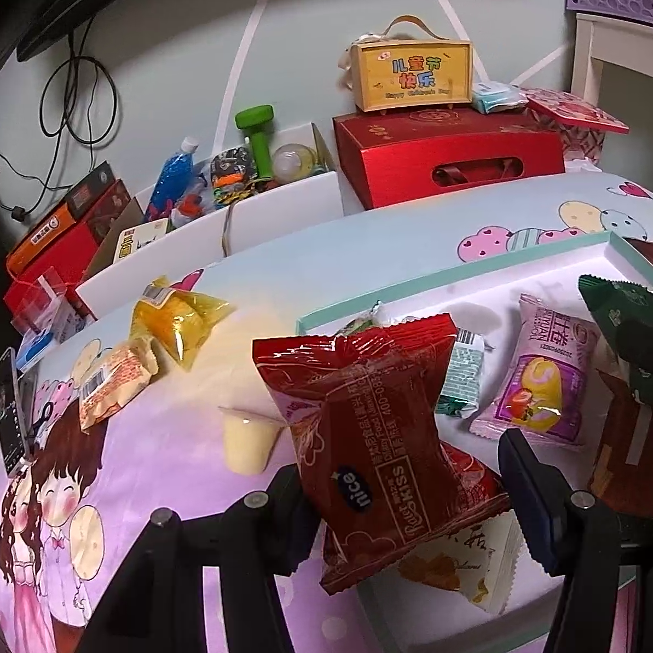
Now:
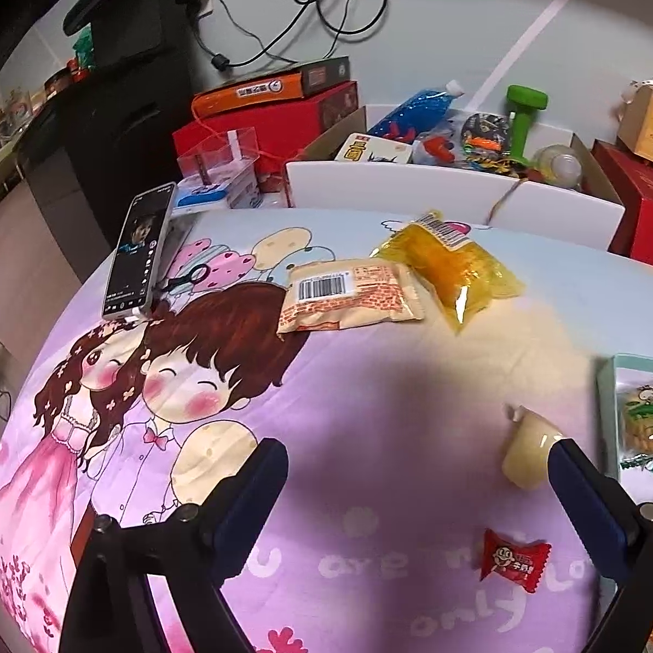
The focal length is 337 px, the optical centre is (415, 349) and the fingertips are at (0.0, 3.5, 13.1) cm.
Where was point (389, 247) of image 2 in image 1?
[135, 326]
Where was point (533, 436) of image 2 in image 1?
[233, 429]
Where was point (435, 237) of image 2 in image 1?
[149, 303]
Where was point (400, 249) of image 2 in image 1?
[141, 324]
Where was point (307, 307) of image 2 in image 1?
[90, 403]
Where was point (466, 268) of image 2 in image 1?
[171, 316]
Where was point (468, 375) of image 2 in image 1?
[203, 397]
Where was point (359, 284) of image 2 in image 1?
[111, 369]
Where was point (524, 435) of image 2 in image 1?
[226, 431]
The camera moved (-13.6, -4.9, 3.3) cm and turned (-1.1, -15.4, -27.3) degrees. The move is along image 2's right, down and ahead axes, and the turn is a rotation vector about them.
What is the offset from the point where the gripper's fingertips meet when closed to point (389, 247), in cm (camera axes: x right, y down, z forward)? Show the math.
Same point in image 1: (135, 326)
Lens distortion: too large to triangulate
Depth ≈ 26.1 cm
Right of the camera ≈ -2.0 cm
Down from the camera ≈ -8.1 cm
From the fingertips = (right, down, depth) − fingertips = (-2.0, -8.1, 26.1) − (0.0, 3.5, 13.1) = (-2.0, -11.6, 13.0) cm
Between the fingers? no
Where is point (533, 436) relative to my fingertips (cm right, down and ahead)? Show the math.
Same point in image 1: (233, 429)
Lens distortion: too large to triangulate
Depth ≈ 16.9 cm
Right of the camera ≈ 6.3 cm
Down from the camera ≈ 4.7 cm
From the fingertips = (right, down, depth) − fingertips = (6.3, 4.7, 16.9) − (0.0, 3.5, 13.1) = (6.3, 1.2, 3.8) cm
Between the fingers? no
